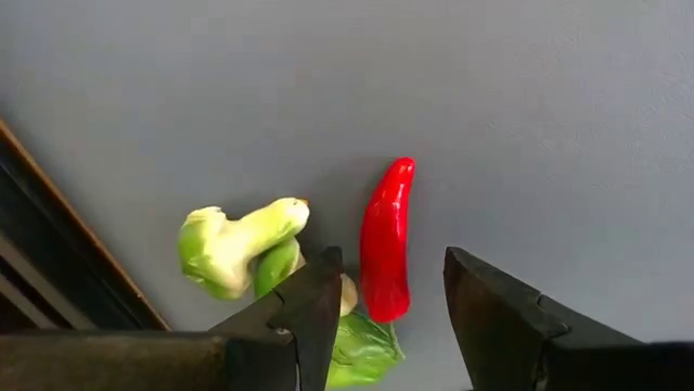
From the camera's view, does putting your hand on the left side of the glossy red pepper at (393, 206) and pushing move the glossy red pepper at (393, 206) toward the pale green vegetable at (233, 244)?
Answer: no
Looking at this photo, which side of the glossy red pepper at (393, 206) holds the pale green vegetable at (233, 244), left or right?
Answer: left
